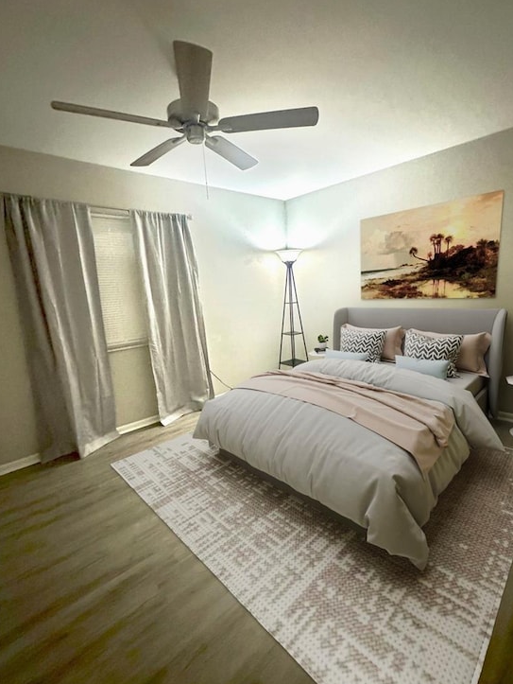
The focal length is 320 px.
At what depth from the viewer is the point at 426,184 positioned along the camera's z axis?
10.4ft

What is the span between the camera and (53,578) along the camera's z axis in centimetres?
165

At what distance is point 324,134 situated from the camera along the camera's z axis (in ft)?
8.45

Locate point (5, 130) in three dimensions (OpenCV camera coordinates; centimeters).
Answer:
(-174, -147, 232)

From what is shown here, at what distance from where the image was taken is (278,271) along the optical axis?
4655 mm

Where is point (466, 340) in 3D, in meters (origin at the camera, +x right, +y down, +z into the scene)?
(1.93, -0.01, 2.83)

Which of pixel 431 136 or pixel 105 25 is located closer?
pixel 105 25

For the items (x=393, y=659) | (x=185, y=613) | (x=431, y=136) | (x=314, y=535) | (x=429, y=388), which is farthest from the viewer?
(x=431, y=136)

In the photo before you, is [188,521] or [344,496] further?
[188,521]

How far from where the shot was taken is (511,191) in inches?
106

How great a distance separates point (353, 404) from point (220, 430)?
39.5 inches

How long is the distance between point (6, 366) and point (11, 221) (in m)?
1.15

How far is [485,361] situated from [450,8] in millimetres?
2520

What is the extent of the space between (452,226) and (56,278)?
12.1ft

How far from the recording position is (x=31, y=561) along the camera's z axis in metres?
1.77

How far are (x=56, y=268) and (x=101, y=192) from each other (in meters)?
0.85

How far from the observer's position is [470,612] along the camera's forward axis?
4.20 feet

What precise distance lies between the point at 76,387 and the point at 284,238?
3.35 meters

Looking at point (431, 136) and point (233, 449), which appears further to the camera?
point (431, 136)

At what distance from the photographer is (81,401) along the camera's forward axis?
2964 millimetres

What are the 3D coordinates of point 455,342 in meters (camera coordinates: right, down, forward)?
(1.82, 0.02, 2.81)

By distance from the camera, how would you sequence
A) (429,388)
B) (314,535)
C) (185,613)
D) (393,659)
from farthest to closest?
(429,388) > (314,535) > (185,613) > (393,659)

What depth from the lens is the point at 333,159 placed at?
3.13m
